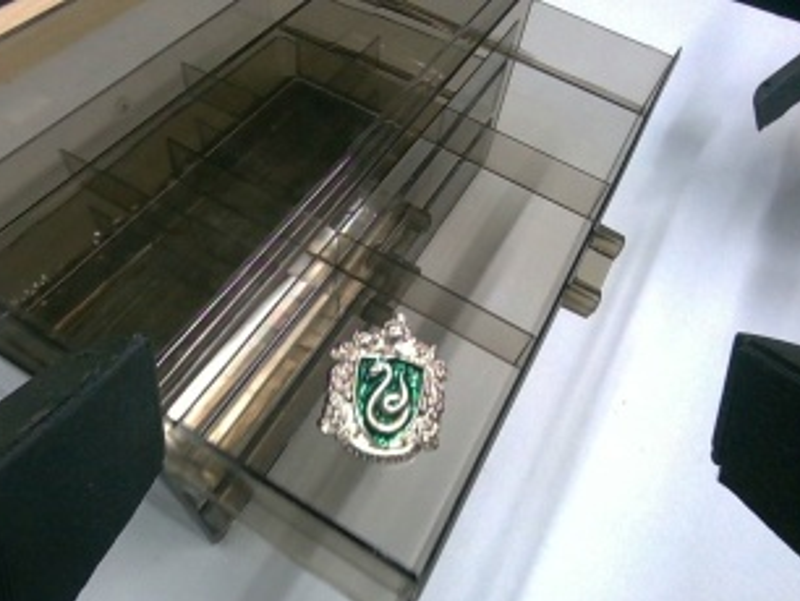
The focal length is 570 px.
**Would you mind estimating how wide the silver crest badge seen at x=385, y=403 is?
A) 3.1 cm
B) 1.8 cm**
A) 3.1 cm

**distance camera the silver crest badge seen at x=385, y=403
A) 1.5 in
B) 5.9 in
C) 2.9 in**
B) 5.9 in

